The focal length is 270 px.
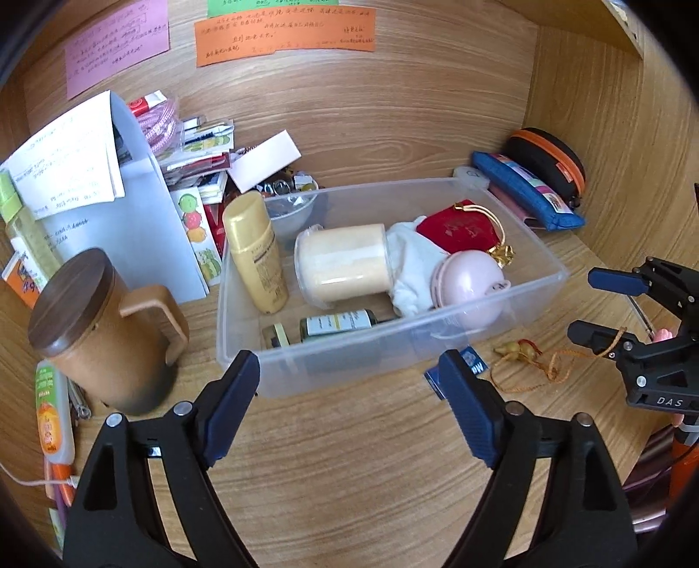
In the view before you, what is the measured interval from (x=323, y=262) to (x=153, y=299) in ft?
0.39

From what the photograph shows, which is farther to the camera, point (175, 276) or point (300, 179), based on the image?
point (300, 179)

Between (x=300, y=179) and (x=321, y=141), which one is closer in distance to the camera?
(x=300, y=179)

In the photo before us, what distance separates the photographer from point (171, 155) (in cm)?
17.0

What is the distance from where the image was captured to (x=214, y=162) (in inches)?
7.39

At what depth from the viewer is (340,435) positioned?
0.16 meters

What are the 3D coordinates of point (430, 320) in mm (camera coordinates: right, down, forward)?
(44, 20, 142)

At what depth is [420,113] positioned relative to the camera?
0.32m

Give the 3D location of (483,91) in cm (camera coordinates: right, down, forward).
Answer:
(21.4, -30.7, 30.7)

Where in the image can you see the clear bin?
(542, 280)

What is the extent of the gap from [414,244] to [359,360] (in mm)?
118

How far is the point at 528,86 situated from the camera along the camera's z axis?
0.30m

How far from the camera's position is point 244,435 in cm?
15.9

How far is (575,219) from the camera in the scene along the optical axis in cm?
29.1

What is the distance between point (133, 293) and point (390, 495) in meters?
0.21

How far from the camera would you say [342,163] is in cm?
33.9

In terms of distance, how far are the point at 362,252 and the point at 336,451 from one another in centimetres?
14.0

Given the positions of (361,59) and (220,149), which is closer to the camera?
(220,149)
